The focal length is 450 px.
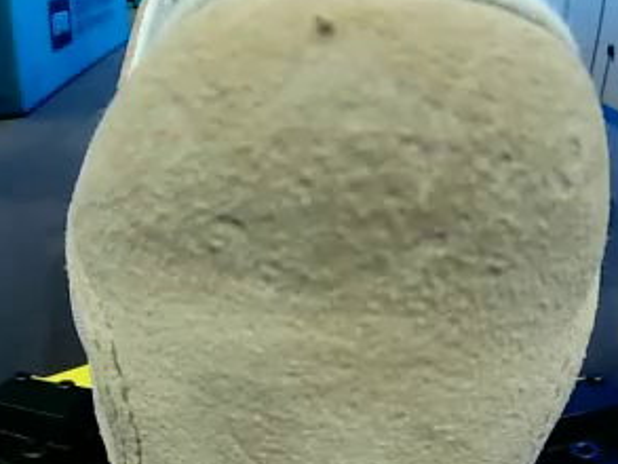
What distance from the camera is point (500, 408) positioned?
48 mm

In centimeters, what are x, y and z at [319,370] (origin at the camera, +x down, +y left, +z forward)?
(1.4, -0.1, 4.5)

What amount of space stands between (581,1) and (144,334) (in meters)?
2.580

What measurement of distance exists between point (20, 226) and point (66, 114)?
182 millimetres

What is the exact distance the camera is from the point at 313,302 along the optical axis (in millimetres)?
44

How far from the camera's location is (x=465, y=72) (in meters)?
0.039

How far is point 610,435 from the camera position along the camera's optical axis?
59 mm

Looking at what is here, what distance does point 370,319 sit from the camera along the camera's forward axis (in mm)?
44

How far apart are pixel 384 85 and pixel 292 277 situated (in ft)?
0.066

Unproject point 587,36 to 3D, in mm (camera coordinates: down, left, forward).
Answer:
(-1014, -1515, 1899)

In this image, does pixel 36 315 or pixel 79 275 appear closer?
pixel 79 275

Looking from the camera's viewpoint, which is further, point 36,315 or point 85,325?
point 36,315

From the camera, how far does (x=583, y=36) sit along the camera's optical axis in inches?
74.89

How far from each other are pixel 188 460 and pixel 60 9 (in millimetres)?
489

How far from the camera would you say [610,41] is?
1881mm

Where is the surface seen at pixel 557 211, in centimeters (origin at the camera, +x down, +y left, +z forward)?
(-0.2, -2.7, 4.3)

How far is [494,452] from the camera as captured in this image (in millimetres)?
49

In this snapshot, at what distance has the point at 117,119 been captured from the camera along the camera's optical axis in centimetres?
4.4

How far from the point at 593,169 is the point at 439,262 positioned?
22mm
